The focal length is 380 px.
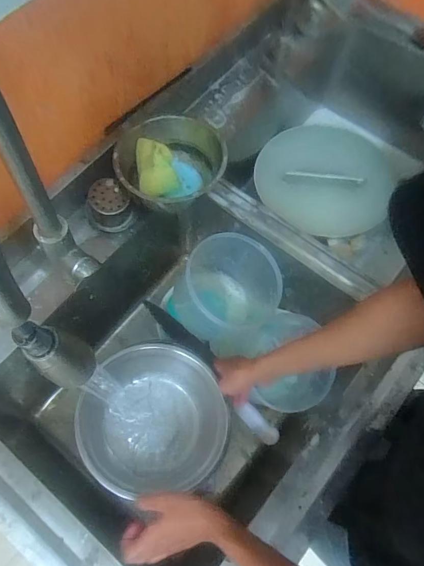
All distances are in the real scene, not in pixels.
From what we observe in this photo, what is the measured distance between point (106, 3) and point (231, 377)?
49.8 centimetres

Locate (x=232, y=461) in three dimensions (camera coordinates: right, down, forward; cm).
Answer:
(3.9, 33.9, 68.2)

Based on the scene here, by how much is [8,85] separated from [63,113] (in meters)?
0.092

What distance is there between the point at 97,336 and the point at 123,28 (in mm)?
496

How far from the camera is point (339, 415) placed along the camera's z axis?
0.529 m

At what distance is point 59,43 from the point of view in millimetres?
487

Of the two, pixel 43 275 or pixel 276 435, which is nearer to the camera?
pixel 43 275

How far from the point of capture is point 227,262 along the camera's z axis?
0.753m

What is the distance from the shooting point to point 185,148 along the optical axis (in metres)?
0.682

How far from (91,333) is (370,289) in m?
0.504

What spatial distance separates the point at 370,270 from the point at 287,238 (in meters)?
0.327

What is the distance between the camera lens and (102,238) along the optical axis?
63.8 centimetres

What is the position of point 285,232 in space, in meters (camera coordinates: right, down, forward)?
(0.117, -0.076, 0.655)

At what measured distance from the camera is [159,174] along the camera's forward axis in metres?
0.662

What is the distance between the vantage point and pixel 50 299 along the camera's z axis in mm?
565

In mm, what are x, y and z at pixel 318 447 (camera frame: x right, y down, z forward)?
(145, 228, 508)

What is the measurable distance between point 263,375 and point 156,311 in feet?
0.998

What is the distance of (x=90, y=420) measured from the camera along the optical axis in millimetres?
586

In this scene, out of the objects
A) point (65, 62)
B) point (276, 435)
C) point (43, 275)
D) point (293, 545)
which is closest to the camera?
point (293, 545)

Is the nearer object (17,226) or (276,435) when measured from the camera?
(17,226)

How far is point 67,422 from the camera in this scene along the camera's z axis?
2.257 ft

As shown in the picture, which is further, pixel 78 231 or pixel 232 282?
pixel 232 282

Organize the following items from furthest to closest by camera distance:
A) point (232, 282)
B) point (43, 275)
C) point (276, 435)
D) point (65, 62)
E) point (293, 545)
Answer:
point (232, 282) → point (276, 435) → point (43, 275) → point (65, 62) → point (293, 545)
